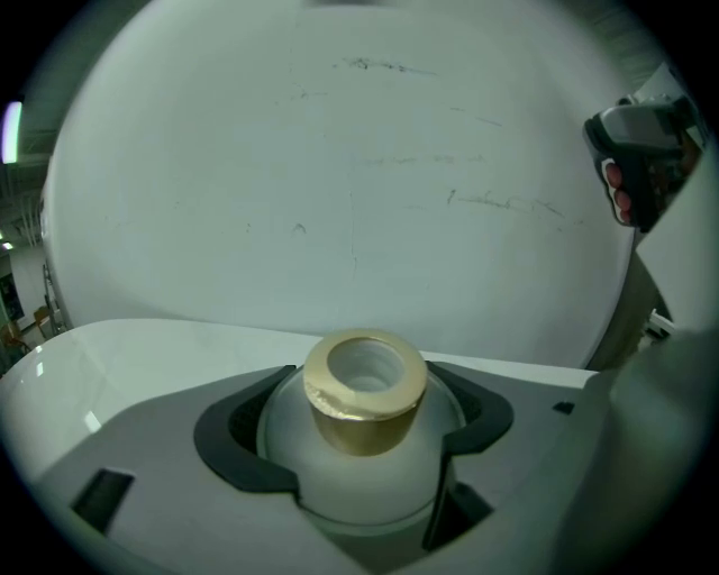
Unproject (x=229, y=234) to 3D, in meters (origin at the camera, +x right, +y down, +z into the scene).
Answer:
(-0.154, -0.061, 0.168)

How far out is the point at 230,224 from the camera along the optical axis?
16.4cm

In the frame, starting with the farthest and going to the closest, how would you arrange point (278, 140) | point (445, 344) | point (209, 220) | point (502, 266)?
1. point (445, 344)
2. point (502, 266)
3. point (209, 220)
4. point (278, 140)

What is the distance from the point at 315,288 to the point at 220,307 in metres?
0.15

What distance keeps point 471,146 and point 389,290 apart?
19.1 centimetres

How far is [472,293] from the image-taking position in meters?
0.20

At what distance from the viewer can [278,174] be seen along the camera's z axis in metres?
0.15

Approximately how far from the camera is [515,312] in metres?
0.21

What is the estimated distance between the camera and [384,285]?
0.629 feet

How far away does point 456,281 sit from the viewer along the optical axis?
0.624ft

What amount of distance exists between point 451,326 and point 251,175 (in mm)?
306

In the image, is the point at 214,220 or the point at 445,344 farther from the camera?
the point at 445,344

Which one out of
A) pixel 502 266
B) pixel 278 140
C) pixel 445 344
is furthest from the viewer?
pixel 445 344

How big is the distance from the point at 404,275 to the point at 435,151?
0.14 metres

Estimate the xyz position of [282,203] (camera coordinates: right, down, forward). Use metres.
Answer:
(-0.081, -0.086, 0.159)

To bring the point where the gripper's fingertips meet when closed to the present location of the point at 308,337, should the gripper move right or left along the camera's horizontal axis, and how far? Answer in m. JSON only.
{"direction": "left", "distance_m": 0.077}

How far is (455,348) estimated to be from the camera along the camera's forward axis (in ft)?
0.75

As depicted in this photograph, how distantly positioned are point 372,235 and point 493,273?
0.542 ft

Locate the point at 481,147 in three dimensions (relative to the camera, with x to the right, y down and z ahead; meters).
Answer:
(0.137, -0.156, 0.134)

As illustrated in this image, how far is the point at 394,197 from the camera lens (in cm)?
15.8

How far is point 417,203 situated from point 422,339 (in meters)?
0.17

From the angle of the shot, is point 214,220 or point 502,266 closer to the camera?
point 214,220

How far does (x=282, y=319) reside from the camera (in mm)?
209

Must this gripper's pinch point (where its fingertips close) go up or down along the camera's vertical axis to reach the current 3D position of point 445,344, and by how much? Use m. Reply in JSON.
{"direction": "down", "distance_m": 0.031}

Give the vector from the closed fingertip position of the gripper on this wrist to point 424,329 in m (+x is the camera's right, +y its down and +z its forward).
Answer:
(0.078, 0.005, 0.104)

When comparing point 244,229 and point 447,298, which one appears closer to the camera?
point 244,229

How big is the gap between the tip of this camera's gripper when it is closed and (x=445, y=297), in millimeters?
137
